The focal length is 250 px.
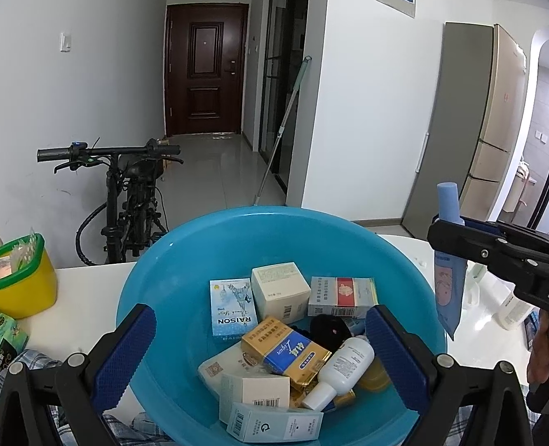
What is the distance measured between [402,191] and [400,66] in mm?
944

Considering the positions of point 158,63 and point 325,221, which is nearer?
point 325,221

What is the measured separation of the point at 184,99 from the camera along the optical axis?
331.1 centimetres

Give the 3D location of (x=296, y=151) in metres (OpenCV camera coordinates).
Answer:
(0.154, -0.483, 1.663)

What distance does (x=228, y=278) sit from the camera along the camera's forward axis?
353mm

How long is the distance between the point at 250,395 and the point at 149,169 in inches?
51.11

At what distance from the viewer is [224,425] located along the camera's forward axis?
16.6cm

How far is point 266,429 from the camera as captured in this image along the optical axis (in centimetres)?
14.4

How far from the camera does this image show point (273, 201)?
2.119 metres

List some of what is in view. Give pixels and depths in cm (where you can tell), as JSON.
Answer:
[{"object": "white bottle", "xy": [340, 371], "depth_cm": 20.7}, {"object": "blue plastic basin", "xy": [163, 276], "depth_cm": 26.8}, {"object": "bicycle", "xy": [130, 198], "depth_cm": 103.5}, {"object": "checked cloth", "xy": [35, 360]}, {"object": "pale blue hand-cream tube", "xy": [447, 280], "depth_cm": 14.0}]

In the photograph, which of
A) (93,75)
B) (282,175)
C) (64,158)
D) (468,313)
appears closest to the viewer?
(468,313)

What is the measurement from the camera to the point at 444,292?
0.144m

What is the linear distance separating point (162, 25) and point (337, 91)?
9.531 ft

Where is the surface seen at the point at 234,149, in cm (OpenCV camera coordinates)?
(-52.5, -99.0, 327.1)

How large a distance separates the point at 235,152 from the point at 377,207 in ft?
6.654

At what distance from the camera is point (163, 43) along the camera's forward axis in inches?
104.02

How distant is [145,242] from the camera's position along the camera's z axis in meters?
1.192

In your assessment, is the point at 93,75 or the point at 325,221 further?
the point at 93,75
